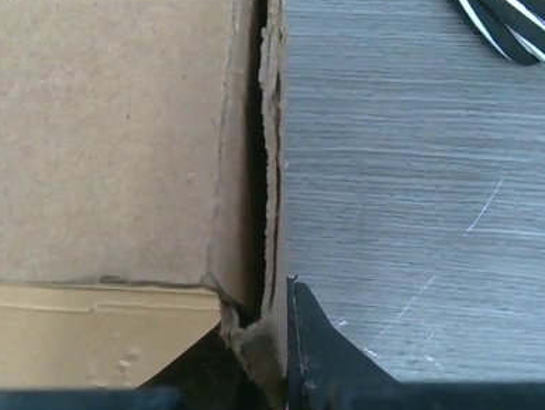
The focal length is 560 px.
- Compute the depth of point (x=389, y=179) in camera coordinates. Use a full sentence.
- From the viewpoint of this photo, point (x=389, y=179) is 9.7 inches away.
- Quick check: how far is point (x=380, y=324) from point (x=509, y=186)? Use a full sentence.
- Taking depth into account, point (x=380, y=324) and point (x=509, y=186) are 3.3 inches apart.
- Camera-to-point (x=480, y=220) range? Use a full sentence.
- The distance from the camera to point (x=480, y=220) is 9.5 inches.
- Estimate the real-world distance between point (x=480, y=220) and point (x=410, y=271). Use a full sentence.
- The actual distance between point (x=480, y=220) and point (x=410, y=271) is close to 1.5 inches.
